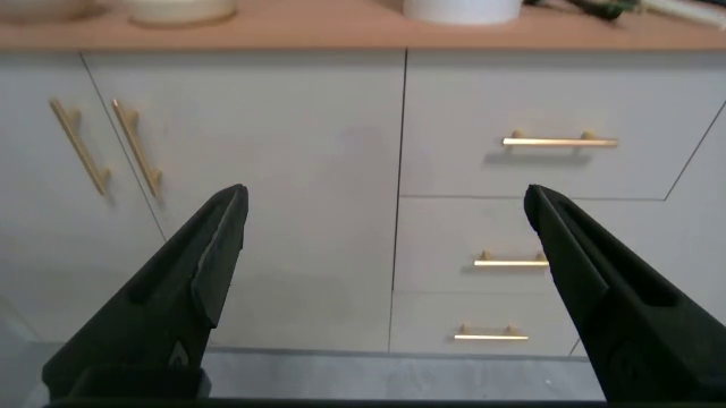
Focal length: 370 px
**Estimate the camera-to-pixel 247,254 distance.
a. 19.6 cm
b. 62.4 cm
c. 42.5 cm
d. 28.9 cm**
b

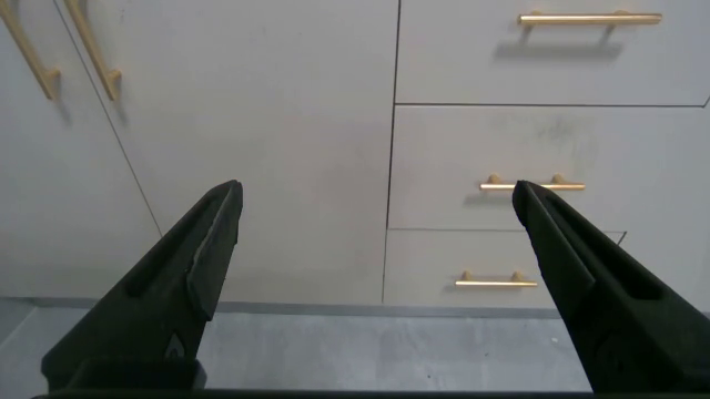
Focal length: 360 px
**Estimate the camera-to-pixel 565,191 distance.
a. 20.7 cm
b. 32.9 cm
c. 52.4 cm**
c

